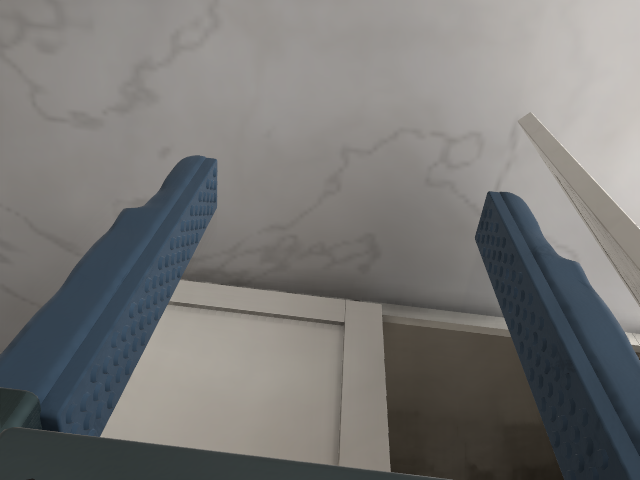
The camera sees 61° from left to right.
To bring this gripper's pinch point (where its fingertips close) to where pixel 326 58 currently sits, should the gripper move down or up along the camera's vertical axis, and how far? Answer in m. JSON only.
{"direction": "up", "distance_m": 0.238}

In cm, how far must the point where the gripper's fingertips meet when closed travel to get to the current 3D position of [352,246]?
73.2

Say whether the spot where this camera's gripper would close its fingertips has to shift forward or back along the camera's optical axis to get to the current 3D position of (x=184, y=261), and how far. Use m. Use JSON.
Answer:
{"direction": "back", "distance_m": 0.029}

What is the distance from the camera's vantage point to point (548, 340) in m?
0.11

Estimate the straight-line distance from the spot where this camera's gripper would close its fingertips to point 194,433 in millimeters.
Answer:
505

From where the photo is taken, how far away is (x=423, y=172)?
826 millimetres

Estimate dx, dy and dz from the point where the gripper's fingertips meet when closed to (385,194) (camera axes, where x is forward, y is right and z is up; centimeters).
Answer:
(68.0, 9.3, 5.8)

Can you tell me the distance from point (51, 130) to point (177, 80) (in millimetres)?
220

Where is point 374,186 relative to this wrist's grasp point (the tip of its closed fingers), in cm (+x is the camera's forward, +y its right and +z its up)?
(67.5, 7.5, 7.0)

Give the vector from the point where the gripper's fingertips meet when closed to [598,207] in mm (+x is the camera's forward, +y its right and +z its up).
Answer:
(287, 224, 15)

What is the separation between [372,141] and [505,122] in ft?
0.63

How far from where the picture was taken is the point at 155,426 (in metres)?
0.60

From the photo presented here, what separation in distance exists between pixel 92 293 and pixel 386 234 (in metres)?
0.80

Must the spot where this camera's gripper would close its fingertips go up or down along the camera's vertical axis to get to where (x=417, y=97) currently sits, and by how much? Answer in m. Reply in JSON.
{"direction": "up", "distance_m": 0.189}

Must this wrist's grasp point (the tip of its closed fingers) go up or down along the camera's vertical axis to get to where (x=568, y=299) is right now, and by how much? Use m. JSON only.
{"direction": "down", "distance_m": 0.025}

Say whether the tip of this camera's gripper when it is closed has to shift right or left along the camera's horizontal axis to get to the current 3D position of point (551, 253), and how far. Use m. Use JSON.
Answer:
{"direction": "right", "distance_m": 0.047}

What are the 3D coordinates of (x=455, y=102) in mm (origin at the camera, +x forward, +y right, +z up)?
(770, 192, 194)

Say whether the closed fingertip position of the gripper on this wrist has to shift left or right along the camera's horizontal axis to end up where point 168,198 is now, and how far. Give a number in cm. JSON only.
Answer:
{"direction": "left", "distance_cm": 4.7}

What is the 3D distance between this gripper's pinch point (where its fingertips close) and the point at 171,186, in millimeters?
54

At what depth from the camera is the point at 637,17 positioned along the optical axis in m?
0.70
